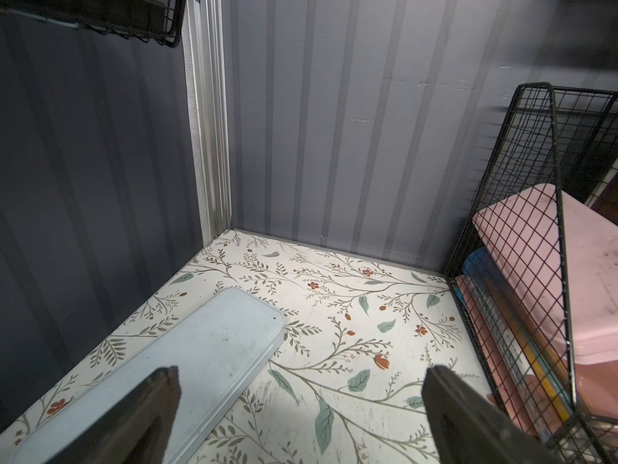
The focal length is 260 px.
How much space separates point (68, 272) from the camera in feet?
0.77

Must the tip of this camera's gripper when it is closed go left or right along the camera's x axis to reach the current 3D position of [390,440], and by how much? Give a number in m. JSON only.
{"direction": "right", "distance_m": 0.069}

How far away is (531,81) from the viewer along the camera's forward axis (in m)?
0.33

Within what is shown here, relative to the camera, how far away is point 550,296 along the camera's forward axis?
220 millimetres

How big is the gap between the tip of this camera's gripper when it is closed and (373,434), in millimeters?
169

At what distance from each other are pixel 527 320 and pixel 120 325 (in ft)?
1.40

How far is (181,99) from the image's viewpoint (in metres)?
0.34

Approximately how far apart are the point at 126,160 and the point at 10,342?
0.18 m

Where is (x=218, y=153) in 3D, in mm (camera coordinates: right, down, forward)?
(-148, -119, 414)

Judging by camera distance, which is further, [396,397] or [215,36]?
[215,36]

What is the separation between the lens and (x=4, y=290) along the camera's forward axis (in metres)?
0.19

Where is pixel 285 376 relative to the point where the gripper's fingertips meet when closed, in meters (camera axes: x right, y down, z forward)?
(-0.019, 0.079, 0.153)

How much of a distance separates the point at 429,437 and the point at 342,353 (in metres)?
0.09

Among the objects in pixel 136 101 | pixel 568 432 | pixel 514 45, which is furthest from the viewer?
pixel 514 45

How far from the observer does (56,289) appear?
0.23m

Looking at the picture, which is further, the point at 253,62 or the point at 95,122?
the point at 253,62

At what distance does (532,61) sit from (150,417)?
0.47 meters

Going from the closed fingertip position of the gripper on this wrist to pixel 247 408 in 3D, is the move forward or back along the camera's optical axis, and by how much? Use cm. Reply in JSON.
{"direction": "forward", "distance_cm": 12.5}

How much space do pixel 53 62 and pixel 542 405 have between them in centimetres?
47.2

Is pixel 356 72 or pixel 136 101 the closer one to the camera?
pixel 136 101

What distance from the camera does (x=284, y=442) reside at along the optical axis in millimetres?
203

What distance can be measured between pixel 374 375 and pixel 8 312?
319 mm

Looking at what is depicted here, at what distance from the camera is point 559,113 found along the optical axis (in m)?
0.33

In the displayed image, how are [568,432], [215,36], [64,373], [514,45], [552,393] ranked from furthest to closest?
[215,36] → [514,45] → [64,373] → [552,393] → [568,432]

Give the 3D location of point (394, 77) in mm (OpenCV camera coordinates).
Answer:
(115, -195, 358)

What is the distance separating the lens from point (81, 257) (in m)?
0.25

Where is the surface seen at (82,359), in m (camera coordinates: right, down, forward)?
(-0.233, 0.122, 0.254)
